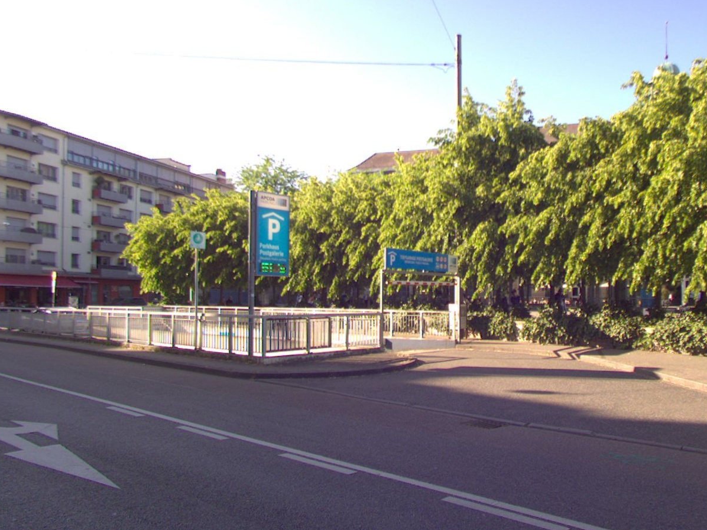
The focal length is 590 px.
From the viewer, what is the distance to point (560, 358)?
1488 cm

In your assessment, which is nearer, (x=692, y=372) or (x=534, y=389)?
(x=534, y=389)

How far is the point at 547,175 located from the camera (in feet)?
56.6

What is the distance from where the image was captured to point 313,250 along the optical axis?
96.2 ft

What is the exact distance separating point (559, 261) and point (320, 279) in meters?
14.5

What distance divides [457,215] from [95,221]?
56643 millimetres

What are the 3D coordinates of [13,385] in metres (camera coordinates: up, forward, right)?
(-2.11, 11.05, -6.06)

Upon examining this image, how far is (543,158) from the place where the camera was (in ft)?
58.3

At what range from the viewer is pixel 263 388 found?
11.0 metres

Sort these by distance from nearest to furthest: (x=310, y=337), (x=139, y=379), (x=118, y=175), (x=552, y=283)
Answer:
(x=139, y=379) → (x=310, y=337) → (x=552, y=283) → (x=118, y=175)

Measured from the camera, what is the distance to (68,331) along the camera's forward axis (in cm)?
2147

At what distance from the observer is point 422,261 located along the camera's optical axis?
17769mm

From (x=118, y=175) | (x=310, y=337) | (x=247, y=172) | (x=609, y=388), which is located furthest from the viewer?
(x=118, y=175)

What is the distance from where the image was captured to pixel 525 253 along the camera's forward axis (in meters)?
18.2

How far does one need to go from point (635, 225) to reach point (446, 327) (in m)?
7.04

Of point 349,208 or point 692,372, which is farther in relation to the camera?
point 349,208

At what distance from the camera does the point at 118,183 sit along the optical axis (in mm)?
70825

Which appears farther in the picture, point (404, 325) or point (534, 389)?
point (404, 325)

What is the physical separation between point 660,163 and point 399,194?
1141cm

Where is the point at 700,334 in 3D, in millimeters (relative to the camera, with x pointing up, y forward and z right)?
(-1616, 13487, 8349)

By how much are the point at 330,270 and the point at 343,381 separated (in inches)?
687

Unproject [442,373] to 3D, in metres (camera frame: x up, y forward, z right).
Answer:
(-2.25, 12.43, 1.92)

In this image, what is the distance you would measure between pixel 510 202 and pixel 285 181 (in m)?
40.0
